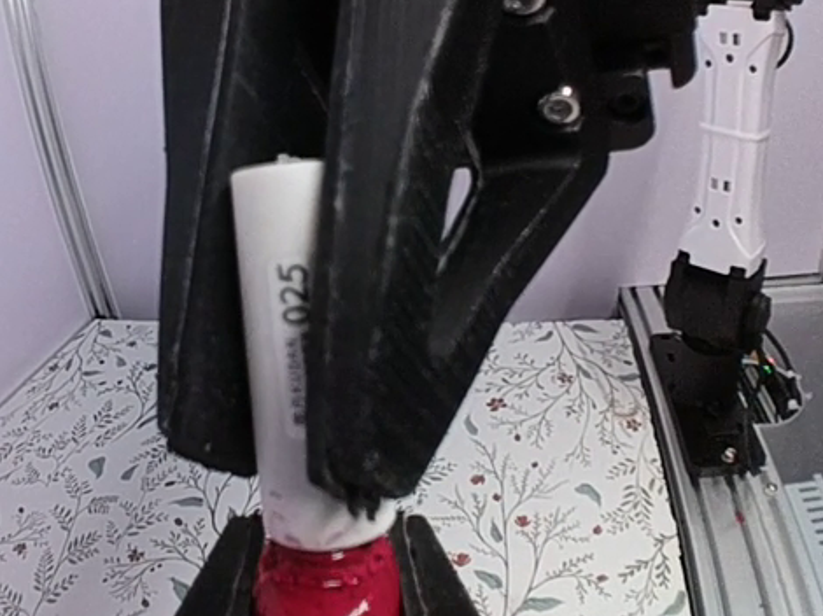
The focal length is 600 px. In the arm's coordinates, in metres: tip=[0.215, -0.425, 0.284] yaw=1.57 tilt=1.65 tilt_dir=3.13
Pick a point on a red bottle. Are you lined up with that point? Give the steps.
Red bottle: pixel (326, 606)
Going straight down, the gripper lands at: (325, 541)
Error right in the image ≈ 0.003 m
Error up in the image ≈ -0.028 m
Image right, in the arm's axes = (cos(yaw), sin(yaw)) = (cos(1.57), sin(1.57)) = (0.001, 1.000)
Image up, in the arm's axes = (-sin(yaw), cos(yaw)) = (-1.000, 0.001)
Move = error right * image right + error up * image up = 0.003 * (0.001, 1.000) + (-0.028) * (-1.000, 0.001) = (0.028, 0.003) m
Target = tip + move = (0.215, -0.425) + (0.028, 0.003) = (0.243, -0.422) m
Length of the move = sqrt(0.028^2 + 0.003^2) = 0.028 m
Lined up (within 0.02 m)? 0.028 >= 0.02, so no
